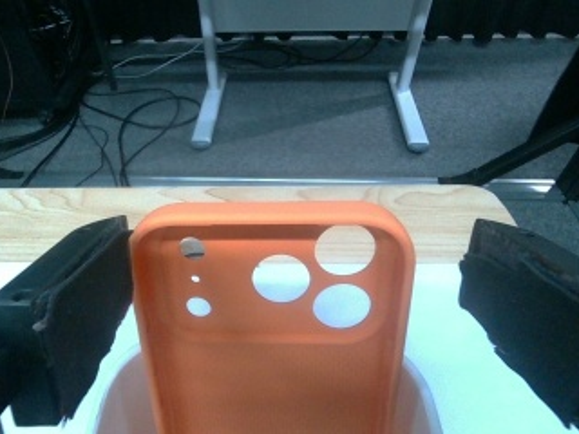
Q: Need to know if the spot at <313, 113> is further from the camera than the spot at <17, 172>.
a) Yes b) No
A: a
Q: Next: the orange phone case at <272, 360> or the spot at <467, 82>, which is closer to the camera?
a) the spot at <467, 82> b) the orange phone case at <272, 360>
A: b
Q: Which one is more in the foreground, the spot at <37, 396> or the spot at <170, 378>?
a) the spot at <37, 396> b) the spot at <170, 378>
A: a
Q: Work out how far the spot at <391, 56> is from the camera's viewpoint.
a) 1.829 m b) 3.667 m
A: a
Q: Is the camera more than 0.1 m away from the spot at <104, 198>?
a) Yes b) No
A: a
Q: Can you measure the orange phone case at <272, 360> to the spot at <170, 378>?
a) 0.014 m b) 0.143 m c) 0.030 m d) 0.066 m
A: c
